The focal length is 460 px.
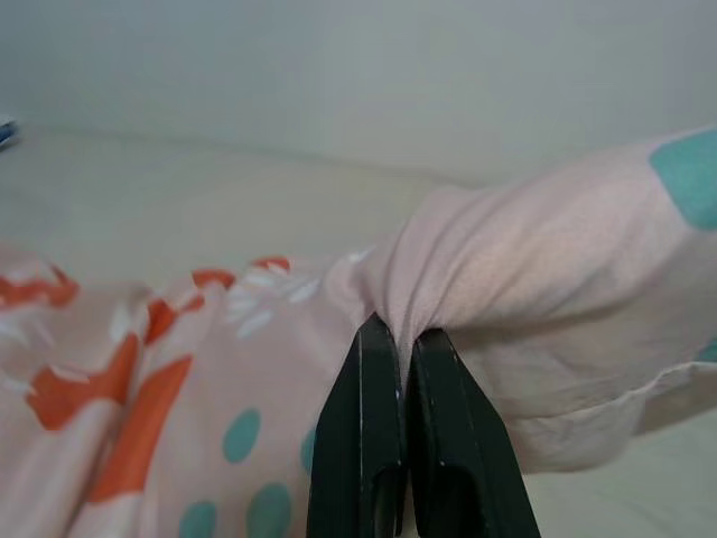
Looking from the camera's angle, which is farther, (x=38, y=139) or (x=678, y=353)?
(x=38, y=139)

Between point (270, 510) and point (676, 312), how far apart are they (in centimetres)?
10.8

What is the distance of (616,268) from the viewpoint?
10.4 cm

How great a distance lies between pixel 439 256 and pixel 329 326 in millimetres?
44

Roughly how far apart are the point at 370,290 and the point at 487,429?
42 millimetres

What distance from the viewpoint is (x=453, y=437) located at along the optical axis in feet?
0.23

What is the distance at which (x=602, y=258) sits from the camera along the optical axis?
0.337ft

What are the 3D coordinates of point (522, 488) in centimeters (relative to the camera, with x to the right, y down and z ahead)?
(2.4, 3.3, 6.6)

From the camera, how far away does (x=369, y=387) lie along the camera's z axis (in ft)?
0.25

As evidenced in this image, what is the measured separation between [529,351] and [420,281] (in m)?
0.04

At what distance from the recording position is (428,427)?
0.07m

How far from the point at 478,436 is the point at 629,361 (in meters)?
0.07

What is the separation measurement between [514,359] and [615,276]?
0.100 ft

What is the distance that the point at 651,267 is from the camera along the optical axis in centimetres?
10.6

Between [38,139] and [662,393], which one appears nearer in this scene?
[662,393]

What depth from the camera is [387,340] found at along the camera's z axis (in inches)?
3.43

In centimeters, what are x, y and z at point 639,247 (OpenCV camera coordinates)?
(6.5, -0.4, 10.5)

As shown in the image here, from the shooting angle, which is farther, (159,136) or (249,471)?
(159,136)

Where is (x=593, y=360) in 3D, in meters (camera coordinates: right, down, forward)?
(0.060, 0.025, 0.115)

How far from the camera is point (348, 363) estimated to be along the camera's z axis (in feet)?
0.28

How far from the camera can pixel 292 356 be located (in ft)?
0.44
